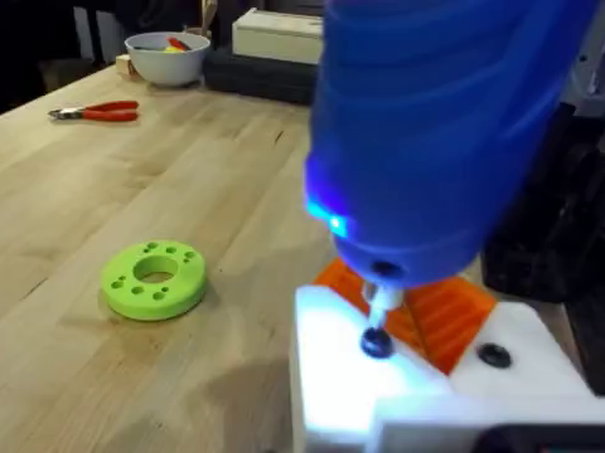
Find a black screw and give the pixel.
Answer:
[376, 341]

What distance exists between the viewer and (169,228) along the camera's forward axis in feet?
1.557

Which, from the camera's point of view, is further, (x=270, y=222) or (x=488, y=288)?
(x=270, y=222)

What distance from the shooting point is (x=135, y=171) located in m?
0.571

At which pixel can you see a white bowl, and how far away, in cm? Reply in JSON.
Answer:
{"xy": [168, 57], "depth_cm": 77.4}

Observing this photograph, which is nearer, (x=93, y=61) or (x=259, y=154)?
(x=259, y=154)

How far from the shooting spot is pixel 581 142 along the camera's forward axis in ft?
1.359

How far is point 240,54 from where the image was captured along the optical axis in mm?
822

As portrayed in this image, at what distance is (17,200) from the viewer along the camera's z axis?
1.626 feet

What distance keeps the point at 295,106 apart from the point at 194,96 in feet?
0.598

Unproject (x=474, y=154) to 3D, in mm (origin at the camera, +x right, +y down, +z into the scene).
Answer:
(30, -13, 83)

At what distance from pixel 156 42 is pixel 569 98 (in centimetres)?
72.7

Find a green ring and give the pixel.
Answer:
(154, 277)

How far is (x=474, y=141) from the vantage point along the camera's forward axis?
82 millimetres

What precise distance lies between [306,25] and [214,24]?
22.2cm

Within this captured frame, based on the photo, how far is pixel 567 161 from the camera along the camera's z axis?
41.8cm

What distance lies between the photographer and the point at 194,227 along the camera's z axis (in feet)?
1.576

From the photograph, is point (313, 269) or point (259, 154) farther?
point (259, 154)

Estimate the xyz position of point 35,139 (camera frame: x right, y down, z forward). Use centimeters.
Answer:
(-37.5, -12.3, 62.4)
